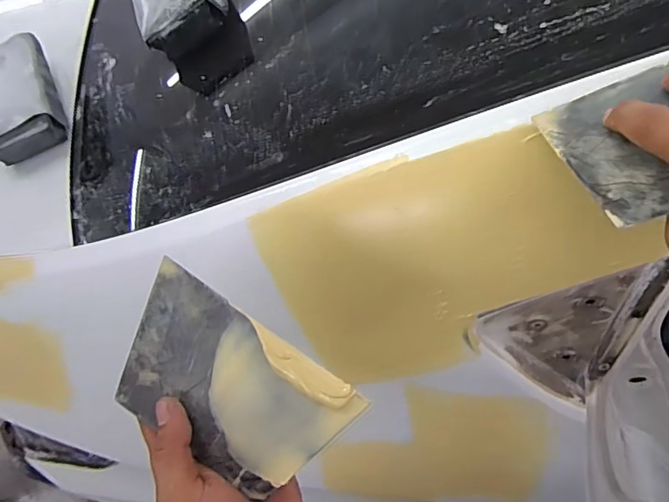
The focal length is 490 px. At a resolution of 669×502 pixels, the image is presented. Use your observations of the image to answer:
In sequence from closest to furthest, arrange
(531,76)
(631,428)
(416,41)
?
1. (531,76)
2. (416,41)
3. (631,428)

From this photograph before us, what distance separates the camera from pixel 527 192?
13.33 inches

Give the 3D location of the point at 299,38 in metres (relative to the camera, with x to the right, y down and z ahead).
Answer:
(-0.030, -0.191, 0.451)

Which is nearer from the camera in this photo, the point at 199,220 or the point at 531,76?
the point at 531,76

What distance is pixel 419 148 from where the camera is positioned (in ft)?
1.143

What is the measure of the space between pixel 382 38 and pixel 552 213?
7.77 inches

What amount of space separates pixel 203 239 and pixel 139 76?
235 millimetres

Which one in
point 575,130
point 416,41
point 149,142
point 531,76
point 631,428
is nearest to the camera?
point 575,130

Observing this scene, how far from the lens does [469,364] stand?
1.363ft

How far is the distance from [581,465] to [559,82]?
1.231ft

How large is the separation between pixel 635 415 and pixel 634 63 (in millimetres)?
540

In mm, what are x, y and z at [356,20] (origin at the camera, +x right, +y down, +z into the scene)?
(20, -196, 425)

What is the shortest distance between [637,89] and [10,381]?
64.5cm

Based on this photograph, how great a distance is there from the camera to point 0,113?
53.4 centimetres

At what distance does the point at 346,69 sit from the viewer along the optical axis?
40.8cm

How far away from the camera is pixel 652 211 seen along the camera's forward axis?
248mm

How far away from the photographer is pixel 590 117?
11.47 inches

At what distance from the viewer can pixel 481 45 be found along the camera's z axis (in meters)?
0.358

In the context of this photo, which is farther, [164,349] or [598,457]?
[598,457]

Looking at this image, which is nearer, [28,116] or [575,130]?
[575,130]

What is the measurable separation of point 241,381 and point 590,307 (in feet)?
0.917

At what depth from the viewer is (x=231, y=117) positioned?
1.479 ft

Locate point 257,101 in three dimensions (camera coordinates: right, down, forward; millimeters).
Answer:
(-66, -131, 442)
